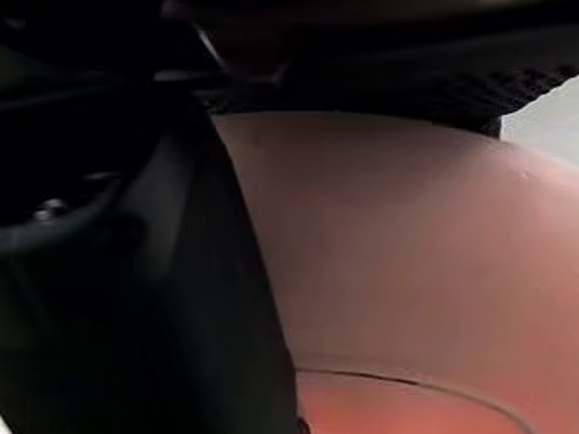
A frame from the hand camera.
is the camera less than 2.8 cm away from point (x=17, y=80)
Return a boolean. false
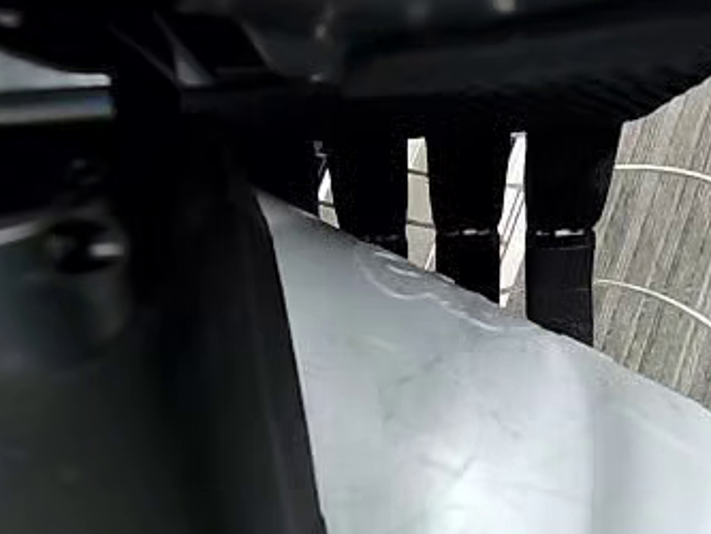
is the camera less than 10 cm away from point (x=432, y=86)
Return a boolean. true
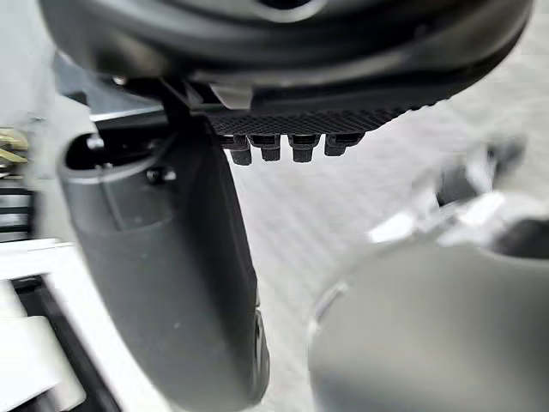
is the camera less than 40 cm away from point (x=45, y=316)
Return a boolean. false
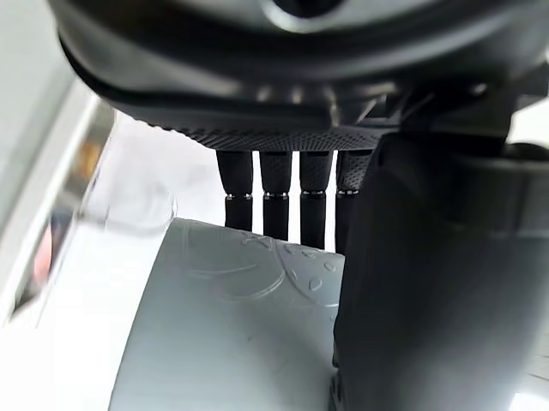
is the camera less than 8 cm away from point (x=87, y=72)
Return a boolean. true
